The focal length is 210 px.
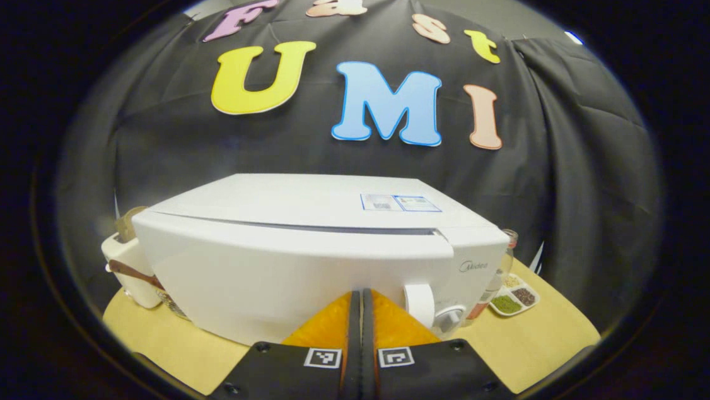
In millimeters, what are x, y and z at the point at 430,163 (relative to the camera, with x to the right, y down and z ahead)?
(257, -145, 642)

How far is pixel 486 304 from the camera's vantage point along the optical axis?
0.879 feet

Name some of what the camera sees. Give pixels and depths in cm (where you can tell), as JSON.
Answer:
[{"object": "toaster", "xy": [122, 270]}, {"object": "round knob", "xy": [449, 317], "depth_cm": 17.9}]

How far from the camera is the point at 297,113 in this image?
0.544m

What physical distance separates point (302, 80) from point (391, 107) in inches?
11.96

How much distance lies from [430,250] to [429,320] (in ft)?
0.219

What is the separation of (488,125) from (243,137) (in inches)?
35.35

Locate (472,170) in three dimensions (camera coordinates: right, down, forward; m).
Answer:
(0.440, -0.128, 0.653)

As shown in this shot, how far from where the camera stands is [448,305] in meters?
0.180

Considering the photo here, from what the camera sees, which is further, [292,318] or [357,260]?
[292,318]

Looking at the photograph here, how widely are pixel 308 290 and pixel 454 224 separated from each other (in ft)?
0.506

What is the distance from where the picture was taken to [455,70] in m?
0.562

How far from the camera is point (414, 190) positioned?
31.7 cm

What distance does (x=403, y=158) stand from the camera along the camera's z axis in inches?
24.68

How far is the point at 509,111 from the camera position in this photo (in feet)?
2.012

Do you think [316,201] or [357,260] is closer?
[357,260]

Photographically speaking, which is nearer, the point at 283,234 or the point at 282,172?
the point at 283,234

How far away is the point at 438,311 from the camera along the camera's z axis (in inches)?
7.17
